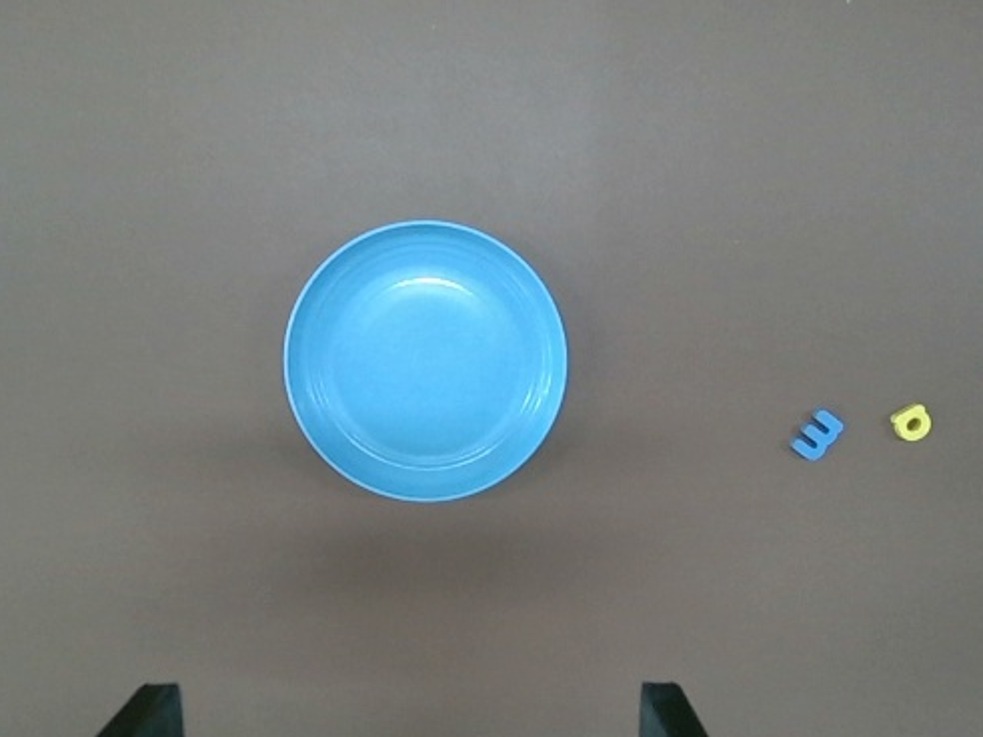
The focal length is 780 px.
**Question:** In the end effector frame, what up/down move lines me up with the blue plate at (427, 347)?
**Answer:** 0.070 m up

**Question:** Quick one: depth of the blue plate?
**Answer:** 0.558 m

